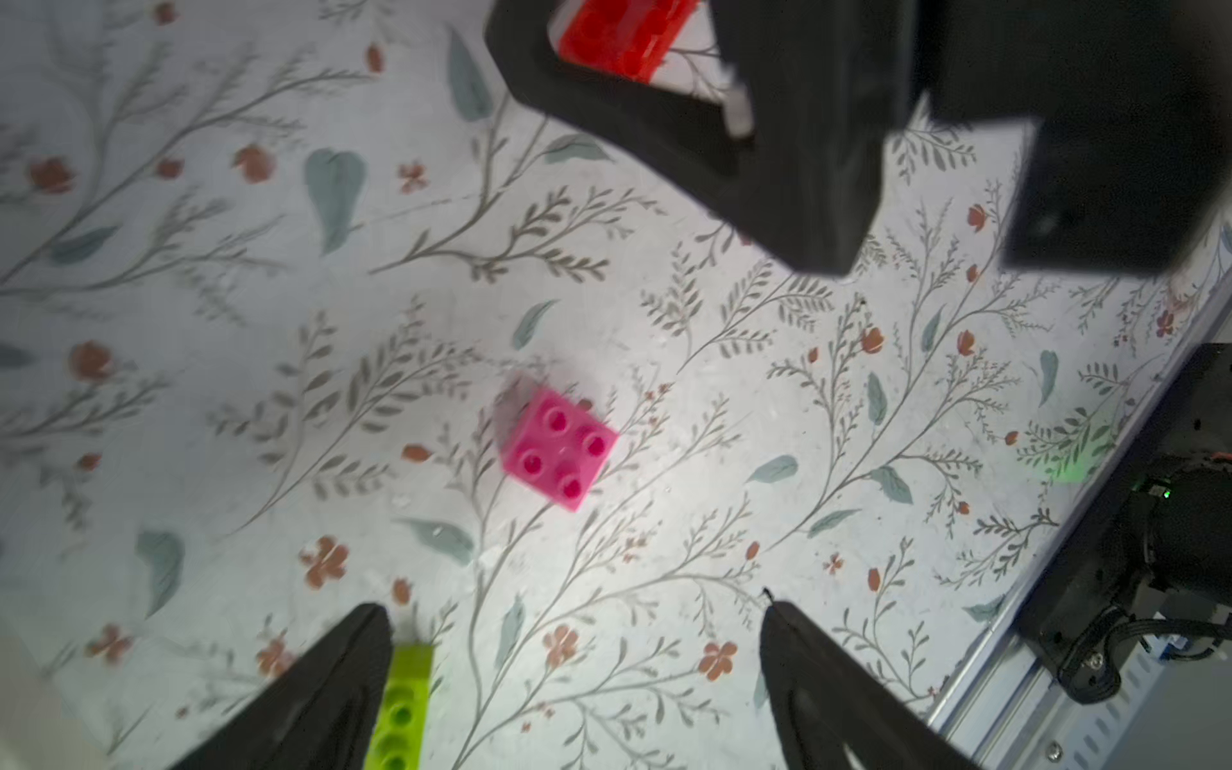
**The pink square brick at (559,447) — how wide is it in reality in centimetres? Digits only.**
3.5

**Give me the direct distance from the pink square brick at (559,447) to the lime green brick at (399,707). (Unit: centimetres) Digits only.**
9.4

